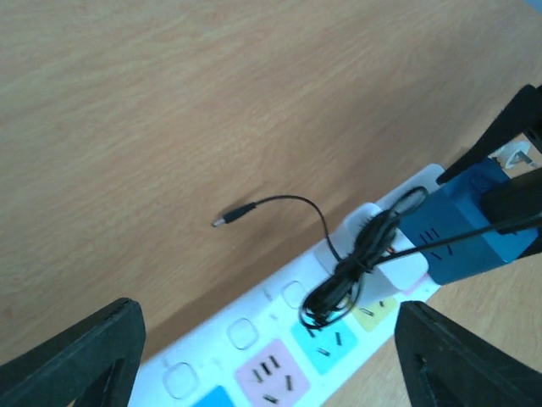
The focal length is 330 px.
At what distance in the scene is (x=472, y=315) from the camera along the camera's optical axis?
274mm

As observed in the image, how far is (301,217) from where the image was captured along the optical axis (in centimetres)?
27.6

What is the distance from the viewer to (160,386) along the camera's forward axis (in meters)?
0.194

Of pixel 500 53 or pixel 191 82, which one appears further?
pixel 500 53

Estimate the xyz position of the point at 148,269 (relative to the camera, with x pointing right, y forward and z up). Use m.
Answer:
(-0.083, 0.230, -0.047)

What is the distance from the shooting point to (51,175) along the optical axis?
0.794ft

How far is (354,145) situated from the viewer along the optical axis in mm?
323

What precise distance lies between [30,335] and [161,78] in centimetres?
22.5

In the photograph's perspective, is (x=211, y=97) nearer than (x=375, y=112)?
Yes

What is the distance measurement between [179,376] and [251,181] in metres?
0.151

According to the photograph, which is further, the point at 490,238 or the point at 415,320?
the point at 490,238

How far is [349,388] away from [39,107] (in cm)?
31.7

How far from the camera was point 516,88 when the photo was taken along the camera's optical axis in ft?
1.421

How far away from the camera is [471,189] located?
21.0 centimetres

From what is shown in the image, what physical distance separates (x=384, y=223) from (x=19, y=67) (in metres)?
0.312

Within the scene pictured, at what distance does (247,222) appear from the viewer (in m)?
0.263

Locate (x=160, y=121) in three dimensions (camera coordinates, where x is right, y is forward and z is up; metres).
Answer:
(-0.092, 0.283, 0.068)
